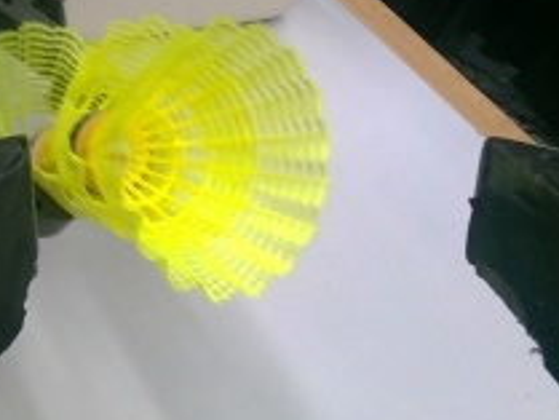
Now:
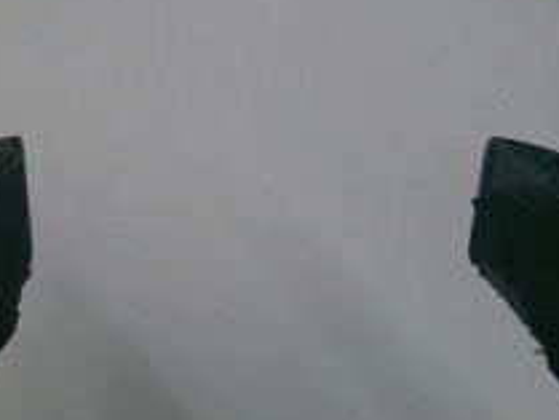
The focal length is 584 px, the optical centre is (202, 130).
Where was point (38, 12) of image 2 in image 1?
[159, 290]
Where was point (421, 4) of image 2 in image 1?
[464, 273]
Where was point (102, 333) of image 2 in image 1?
out of view
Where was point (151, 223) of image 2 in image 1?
out of view
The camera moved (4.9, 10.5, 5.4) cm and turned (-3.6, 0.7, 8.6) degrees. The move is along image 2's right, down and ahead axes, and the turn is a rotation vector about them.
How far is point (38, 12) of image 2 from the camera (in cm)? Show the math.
In image 1: (159, 290)
Lens distortion: small
Without the rotation = (159, 290) rotated by (3.6, -0.7, -8.6) degrees = (174, 256)
Shift in y = 256 - 12 = 244 px
Pixels from centre = 256 - 130 = 126 px
Depth = (focal length · move down - pixels from centre · move ahead) / shift = (584 · 10.5 - 126 · 5.4) / 244 = (6132 - 680.4) / 244 = 5451.6 / 244 = 22.3 cm
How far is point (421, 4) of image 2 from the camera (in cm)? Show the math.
In image 1: (464, 273)
Lens distortion: small
Without the rotation = (464, 273) rotated by (3.6, -0.7, -8.6) degrees = (468, 195)
Shift in y = 195 - 4 = 191 px
Pixels from centre = 195 - 130 = 65 px
Depth = (focal length · move down - pixels from centre · move ahead) / shift = (584 · 10.5 - 65 · 5.4) / 191 = (6132 - 351) / 191 = 5781 / 191 = 30.3 cm
